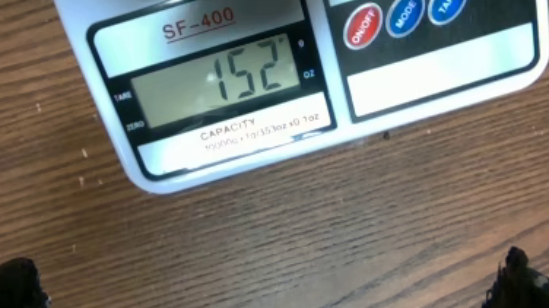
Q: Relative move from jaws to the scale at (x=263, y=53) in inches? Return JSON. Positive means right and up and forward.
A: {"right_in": -0.1, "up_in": 0.9, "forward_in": 3.0}
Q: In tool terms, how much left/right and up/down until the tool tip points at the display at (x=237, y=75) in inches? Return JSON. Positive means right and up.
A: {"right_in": -0.5, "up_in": 0.7}
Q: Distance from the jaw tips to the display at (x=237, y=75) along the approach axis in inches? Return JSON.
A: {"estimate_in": 2.9}
